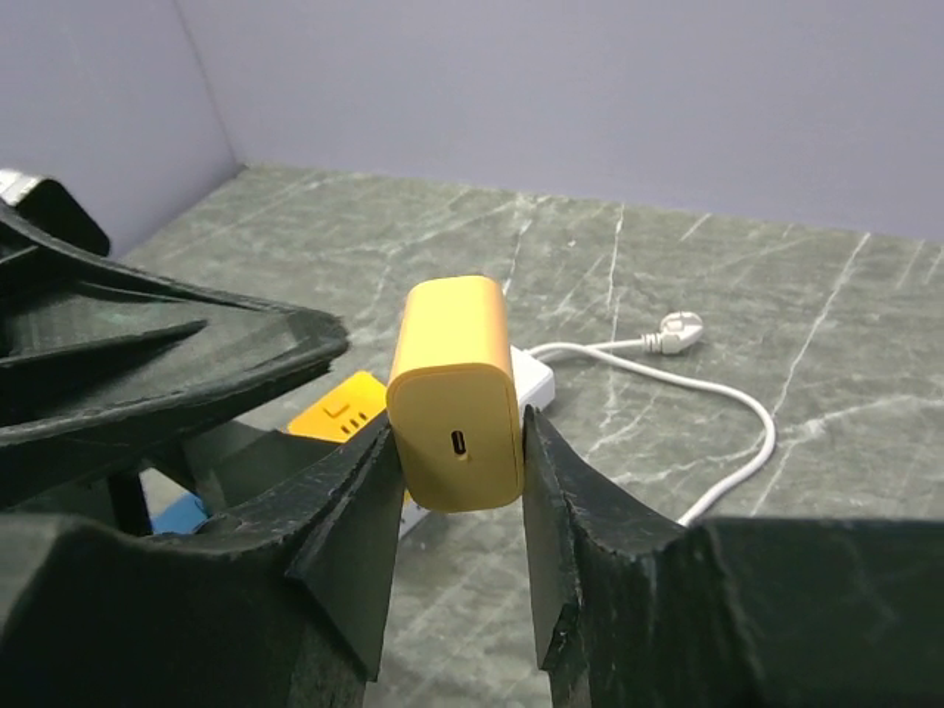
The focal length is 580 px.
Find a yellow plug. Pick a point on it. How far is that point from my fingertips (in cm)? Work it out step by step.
Where the fingertips would meet: pixel (462, 423), depth ≈ 14.9 cm
Yellow plug: pixel (455, 369), depth ≈ 11.9 cm
Forward = object depth - fingertip depth = 11.9 - 14.9 = -3.0 cm
Right of the fingertips ≈ 0.0 cm
Down from the fingertips ≈ -1.5 cm
Straight-line distance = √(forward² + right² + down²) = √((-3.0)² + 0.0² + (-1.5)²) = 3.4 cm
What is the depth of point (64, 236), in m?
0.225
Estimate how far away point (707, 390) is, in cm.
44.3
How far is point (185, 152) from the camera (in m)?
0.798
